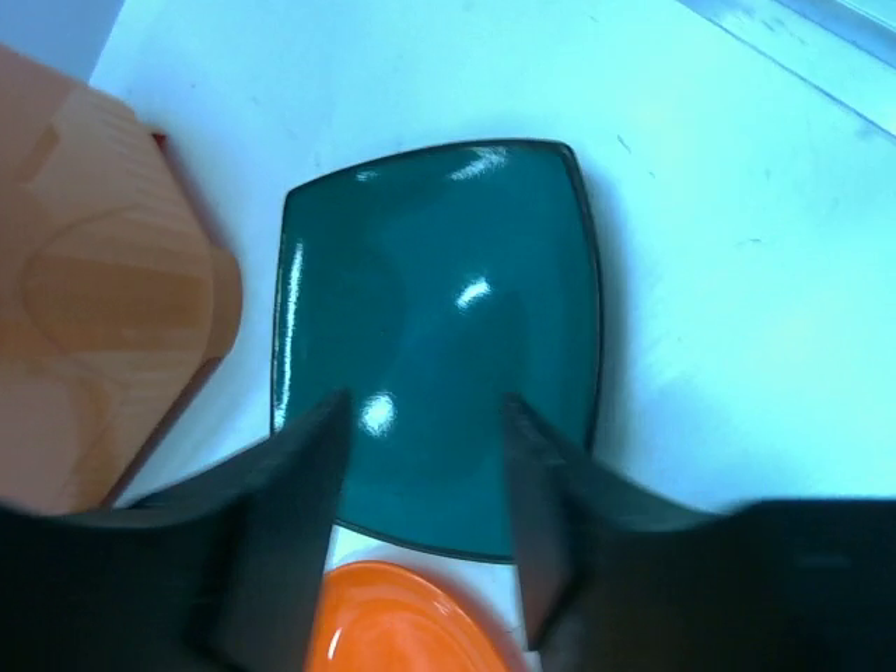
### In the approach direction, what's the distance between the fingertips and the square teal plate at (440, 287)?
In the gripper's forward direction, the gap from the tips to the square teal plate at (440, 287) measures 9.7 centimeters.

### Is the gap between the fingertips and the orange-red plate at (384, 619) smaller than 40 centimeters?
yes

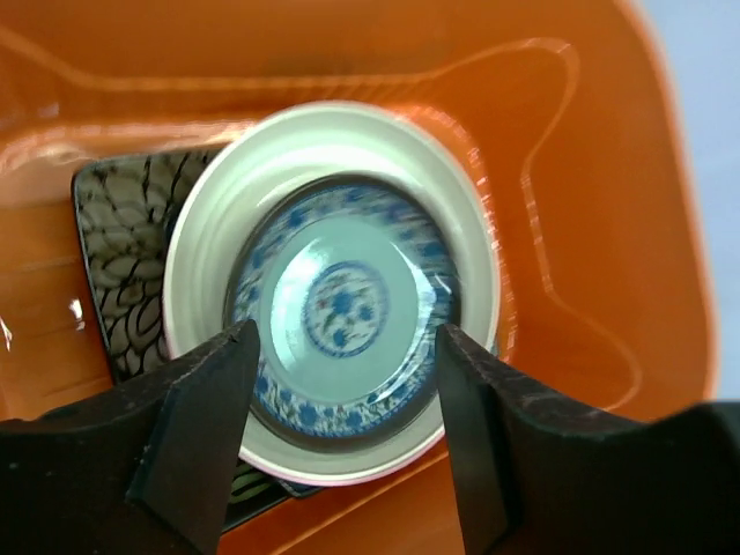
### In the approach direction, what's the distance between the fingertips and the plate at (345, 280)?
In the gripper's forward direction, the gap from the tips to the plate at (345, 280) measures 7.9 centimeters.

